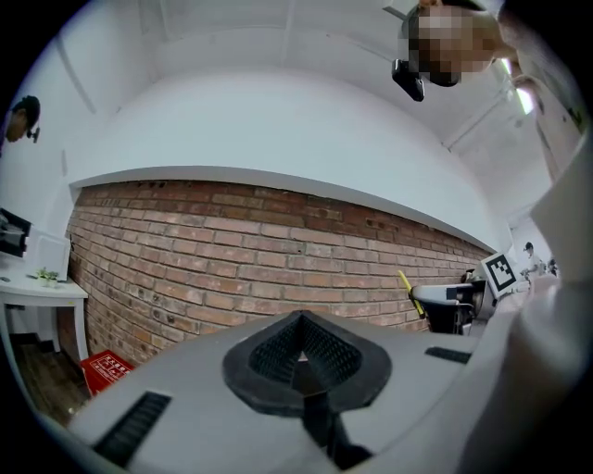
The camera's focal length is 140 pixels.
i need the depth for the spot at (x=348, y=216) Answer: It's about 63.8 cm away.
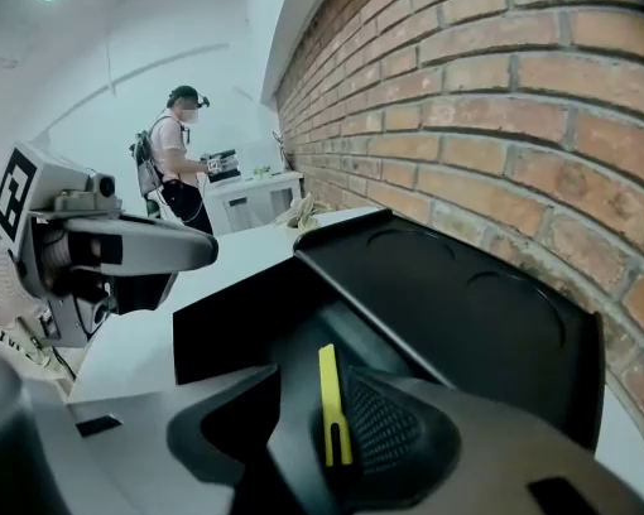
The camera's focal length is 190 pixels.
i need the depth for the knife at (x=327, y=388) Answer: It's about 12.0 cm away.
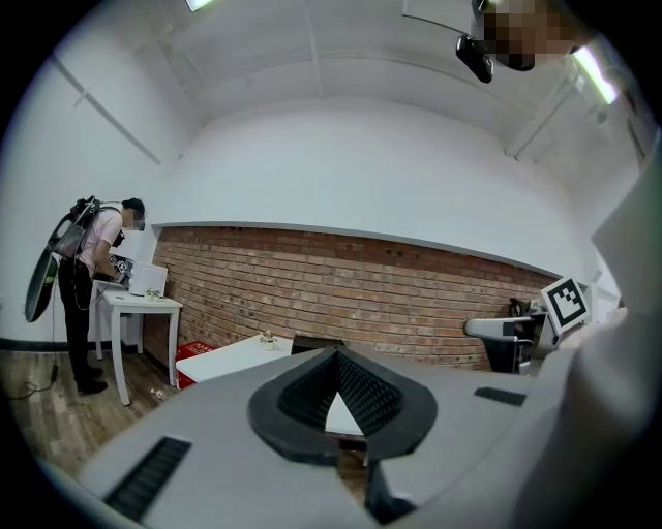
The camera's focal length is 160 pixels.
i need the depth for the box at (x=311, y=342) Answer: It's about 68.9 cm away.
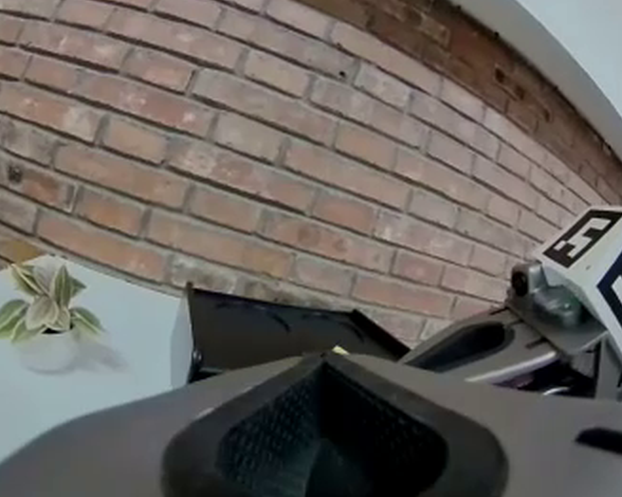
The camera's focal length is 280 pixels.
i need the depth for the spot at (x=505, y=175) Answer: It's about 54.7 cm away.
